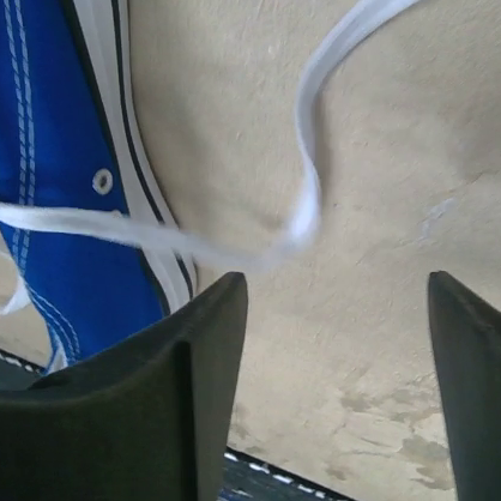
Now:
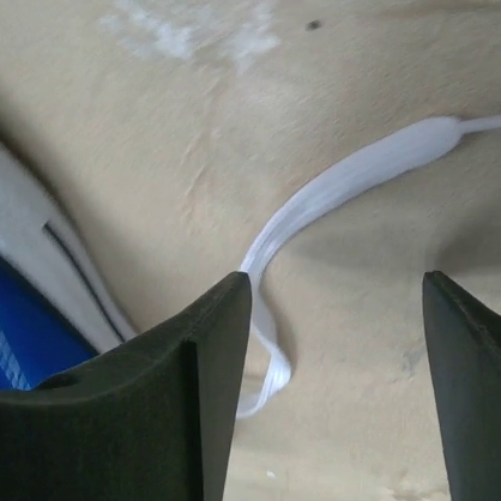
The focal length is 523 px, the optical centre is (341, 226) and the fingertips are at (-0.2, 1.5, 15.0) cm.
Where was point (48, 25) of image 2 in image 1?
out of view
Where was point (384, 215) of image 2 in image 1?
[477, 18]
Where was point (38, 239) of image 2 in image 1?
out of view
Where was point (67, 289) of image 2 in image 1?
[98, 17]
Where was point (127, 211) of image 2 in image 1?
out of view
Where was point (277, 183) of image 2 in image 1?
out of view
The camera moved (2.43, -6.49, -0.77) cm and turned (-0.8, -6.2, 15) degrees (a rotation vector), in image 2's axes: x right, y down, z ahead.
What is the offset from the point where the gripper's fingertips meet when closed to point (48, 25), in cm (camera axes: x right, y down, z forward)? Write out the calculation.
Same point in image 1: out of view, so can't triangulate
Depth ≈ 13.0 cm
Right of the camera ≈ -7.4 cm
Down from the camera ≈ -5.1 cm
Offset = (right, down, depth) - fingertips = (-7.4, -5.1, 13.0) - (-0.2, 1.5, 15.0) = (-7.2, -6.6, -2.0) cm
Between the fingers? no
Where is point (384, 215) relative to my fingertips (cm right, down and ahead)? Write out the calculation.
Same point in image 1: (477, 18)
Lens distortion: small
With the camera's turn undone = (477, 18) rotated by (0.8, 6.2, -15) degrees = (477, -33)
Parallax in y = -33 - 215 = -248 px
Pixels from centre = -33 - 226 = -259 px
Depth = (focal length × move down - pixels from centre × move ahead) / parallax = (523 × (-6.49) - (-259) × (-0.77)) / (-248) = (-3394.27 - 199.43) / (-248) = -3593.7 / (-248) = 14.5 cm
Right of the camera = (x - centre x) × depth / focal length = (384 - 341) × 14.5 / 523 = 1.2 cm
Down from the camera = (y - centre y) × depth / focal length = (215 - 226) × 14.5 / 523 = -0.3 cm
Offset = (right, down, depth) - fingertips = (1.2, -0.3, 14.5) - (-0.2, 1.5, 15.0) = (1.4, -1.8, -0.5) cm
Between the fingers? maybe
